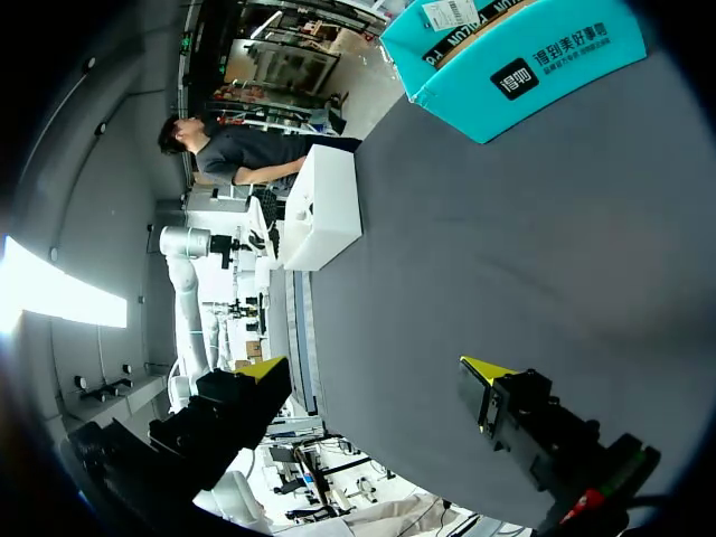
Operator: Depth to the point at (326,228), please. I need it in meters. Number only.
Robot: 0.58
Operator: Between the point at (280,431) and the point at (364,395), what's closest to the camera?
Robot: point at (364,395)
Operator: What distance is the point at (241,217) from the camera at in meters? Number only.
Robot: 4.42
